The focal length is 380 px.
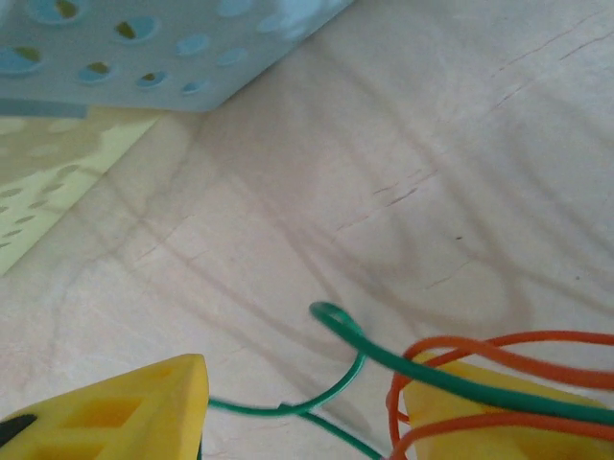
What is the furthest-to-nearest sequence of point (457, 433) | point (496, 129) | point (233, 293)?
1. point (233, 293)
2. point (496, 129)
3. point (457, 433)

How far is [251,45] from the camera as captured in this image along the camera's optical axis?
0.321ft

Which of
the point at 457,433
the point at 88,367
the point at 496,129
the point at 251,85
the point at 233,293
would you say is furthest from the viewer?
the point at 88,367

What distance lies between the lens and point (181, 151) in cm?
14.6

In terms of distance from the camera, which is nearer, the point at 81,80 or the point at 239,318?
the point at 81,80

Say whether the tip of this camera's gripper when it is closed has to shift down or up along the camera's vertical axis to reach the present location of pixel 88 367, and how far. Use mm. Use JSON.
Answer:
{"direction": "down", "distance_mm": 41}

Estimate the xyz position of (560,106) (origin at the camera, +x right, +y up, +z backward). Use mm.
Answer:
(62, 30, -89)

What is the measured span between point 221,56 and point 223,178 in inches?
2.02

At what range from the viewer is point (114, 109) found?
12.1 centimetres

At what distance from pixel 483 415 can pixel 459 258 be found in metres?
0.052

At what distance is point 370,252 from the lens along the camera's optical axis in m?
0.118

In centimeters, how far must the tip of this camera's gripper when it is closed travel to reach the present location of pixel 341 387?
4.7

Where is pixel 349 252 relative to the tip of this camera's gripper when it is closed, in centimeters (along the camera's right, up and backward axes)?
(1.5, 2.8, -2.9)

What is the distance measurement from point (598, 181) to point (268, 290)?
103mm

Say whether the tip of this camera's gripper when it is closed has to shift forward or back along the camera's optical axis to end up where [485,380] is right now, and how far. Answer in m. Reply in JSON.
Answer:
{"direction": "back", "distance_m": 0.019}

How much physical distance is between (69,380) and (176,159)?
0.164 m

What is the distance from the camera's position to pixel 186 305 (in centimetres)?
16.2

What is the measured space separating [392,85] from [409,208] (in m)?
0.035

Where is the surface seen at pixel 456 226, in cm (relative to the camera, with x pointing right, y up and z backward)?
(4.3, 0.1, -10.5)

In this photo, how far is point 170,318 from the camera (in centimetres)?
16.8

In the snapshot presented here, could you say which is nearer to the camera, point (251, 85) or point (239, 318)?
point (251, 85)

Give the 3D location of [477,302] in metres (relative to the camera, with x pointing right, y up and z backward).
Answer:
(0.050, -0.020, -0.106)

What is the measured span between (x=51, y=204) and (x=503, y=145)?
0.176 meters

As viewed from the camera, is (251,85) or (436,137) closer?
(436,137)

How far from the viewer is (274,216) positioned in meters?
0.132

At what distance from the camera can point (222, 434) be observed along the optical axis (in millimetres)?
167

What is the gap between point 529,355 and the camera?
103 millimetres
